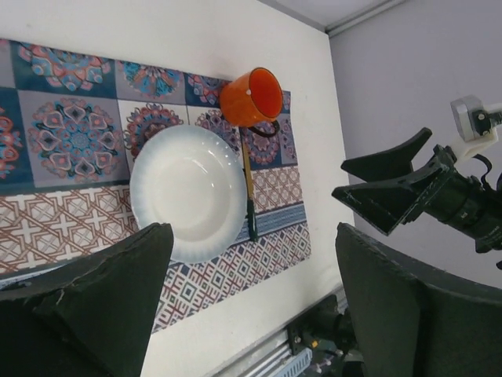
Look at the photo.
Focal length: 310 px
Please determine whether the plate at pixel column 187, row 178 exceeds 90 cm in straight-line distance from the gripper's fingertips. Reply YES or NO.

NO.

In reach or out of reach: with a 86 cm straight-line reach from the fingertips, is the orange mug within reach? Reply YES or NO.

YES.

